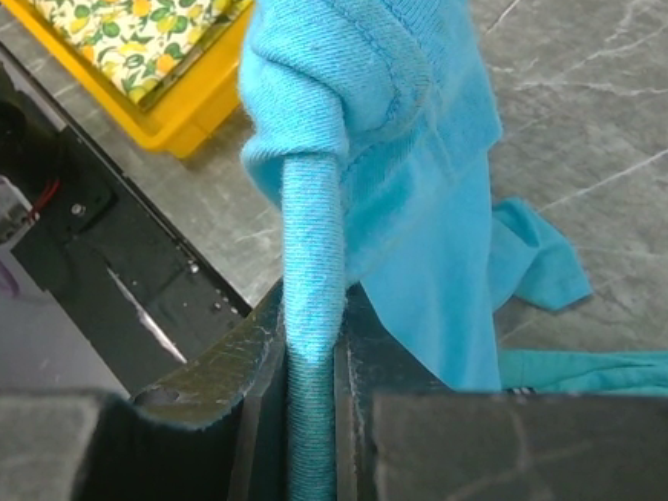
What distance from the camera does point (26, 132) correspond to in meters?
0.549

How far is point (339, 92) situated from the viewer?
0.101 meters

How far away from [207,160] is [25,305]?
0.737 ft

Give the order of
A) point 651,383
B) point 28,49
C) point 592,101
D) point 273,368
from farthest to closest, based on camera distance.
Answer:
1. point 28,49
2. point 592,101
3. point 651,383
4. point 273,368

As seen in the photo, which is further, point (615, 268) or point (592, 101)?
point (592, 101)

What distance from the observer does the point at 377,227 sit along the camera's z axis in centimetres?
13.2

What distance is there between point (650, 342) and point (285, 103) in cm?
43.6

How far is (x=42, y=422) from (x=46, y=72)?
0.738 metres

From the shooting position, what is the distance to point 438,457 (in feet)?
0.104

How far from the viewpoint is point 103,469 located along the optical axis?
0.108 ft

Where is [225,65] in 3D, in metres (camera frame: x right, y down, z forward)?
(-0.111, -0.191, 0.609)

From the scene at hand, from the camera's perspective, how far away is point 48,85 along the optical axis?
66.4cm

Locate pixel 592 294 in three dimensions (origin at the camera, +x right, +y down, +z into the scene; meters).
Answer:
(0.200, 0.034, 0.466)

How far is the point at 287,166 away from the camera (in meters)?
0.100

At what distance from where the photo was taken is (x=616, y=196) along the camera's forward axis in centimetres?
48.1

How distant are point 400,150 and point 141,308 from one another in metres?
0.477

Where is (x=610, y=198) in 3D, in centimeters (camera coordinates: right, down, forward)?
(22.4, -4.2, 48.2)

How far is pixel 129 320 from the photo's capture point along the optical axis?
0.554 m

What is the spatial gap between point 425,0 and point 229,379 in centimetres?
7.5

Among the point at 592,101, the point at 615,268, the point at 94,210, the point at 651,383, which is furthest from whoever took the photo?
the point at 94,210

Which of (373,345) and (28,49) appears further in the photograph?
(28,49)

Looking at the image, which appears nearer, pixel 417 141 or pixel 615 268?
pixel 417 141

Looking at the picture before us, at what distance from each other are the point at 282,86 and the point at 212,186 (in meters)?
0.491
